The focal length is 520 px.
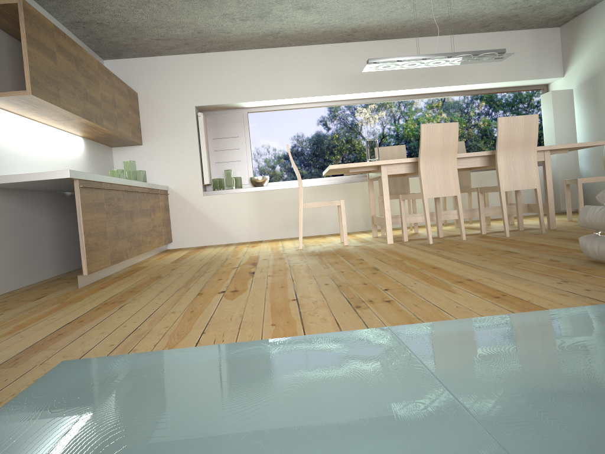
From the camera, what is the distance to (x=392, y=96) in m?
7.23

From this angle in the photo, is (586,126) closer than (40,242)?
No

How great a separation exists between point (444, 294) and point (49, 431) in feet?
5.39

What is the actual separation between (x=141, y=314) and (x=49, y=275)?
2436 mm

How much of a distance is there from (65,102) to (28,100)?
1.50 ft

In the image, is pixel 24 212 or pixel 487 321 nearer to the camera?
pixel 487 321

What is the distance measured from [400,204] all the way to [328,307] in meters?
2.79

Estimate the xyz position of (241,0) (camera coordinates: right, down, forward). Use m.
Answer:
(-0.59, -2.04, 5.07)

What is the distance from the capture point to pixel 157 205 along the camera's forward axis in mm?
6001

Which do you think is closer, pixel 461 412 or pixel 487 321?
pixel 461 412

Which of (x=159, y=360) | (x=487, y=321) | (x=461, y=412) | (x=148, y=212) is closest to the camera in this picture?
(x=461, y=412)

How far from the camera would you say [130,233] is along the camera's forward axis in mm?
4773

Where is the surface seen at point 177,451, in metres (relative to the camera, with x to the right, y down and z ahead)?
(-0.24, 0.47, 1.01)

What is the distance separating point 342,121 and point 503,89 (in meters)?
2.30

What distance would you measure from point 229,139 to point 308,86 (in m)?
1.28

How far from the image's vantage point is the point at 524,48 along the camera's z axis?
6920 millimetres

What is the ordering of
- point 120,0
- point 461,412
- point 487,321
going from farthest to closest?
point 120,0 > point 487,321 > point 461,412

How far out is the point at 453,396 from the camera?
1167 millimetres

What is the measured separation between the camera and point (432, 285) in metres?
2.54

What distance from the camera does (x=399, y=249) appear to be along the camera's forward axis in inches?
168

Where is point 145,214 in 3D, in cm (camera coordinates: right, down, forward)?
(-161, 4, 537)

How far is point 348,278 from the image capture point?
2970 mm

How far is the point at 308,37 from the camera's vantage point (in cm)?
642
